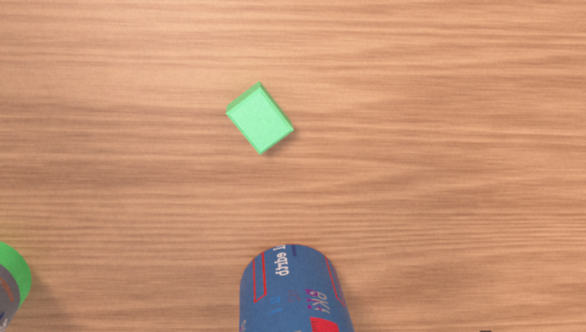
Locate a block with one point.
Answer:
(259, 117)

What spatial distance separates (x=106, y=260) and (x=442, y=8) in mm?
206

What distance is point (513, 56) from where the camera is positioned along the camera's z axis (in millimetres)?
251

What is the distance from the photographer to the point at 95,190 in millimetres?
257

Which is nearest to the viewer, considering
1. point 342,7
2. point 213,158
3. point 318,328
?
point 318,328

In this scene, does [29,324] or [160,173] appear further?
[29,324]

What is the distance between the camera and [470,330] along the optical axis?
30.8 centimetres

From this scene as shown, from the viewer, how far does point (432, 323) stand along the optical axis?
0.304m

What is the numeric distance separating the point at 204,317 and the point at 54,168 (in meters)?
0.111

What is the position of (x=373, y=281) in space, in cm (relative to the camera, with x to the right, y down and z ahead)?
(4.4, 6.3, 29.0)

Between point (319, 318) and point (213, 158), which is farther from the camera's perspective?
point (213, 158)

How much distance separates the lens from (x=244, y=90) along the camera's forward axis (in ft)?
0.806

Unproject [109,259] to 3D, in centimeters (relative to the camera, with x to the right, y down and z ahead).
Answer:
(-9.4, 4.8, 27.1)

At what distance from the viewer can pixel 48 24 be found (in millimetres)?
228

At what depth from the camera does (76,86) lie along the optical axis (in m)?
0.238

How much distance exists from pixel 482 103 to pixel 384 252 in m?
0.093

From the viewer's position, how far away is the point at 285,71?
244mm
